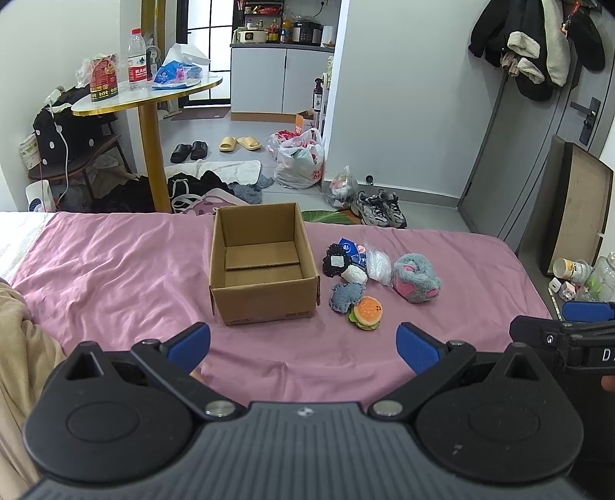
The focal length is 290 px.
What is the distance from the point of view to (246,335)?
16.11 inches

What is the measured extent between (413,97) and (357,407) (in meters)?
1.48

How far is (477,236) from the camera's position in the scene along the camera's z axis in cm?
64.0

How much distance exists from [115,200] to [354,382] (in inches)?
50.89

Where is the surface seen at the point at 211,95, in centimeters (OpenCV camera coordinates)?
(-98.5, -171.3, 258.6)

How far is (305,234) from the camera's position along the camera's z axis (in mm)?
446

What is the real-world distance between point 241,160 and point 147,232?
1.34 m

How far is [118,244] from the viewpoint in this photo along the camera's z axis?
0.52 metres

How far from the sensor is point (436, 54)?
3.280 ft

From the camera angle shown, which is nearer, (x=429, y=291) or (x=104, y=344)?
(x=104, y=344)

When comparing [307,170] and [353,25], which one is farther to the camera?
[307,170]

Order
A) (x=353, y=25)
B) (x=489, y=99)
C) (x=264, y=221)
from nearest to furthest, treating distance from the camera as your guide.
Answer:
(x=264, y=221), (x=353, y=25), (x=489, y=99)

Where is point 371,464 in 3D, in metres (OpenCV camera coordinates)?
(0.013, 0.040, 0.042)

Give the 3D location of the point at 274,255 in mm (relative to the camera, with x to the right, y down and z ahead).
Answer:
(-56, 0, 534)

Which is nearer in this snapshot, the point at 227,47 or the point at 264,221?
the point at 264,221

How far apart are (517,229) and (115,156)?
212.6 centimetres

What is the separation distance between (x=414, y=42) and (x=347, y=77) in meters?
0.39

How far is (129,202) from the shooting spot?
1107mm

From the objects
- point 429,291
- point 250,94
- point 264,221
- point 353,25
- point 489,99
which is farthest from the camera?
point 250,94

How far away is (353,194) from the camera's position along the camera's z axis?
4.612 feet

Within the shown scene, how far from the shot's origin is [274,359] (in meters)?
0.38

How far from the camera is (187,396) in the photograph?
0.206ft

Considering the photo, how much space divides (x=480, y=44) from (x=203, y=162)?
1.73 metres
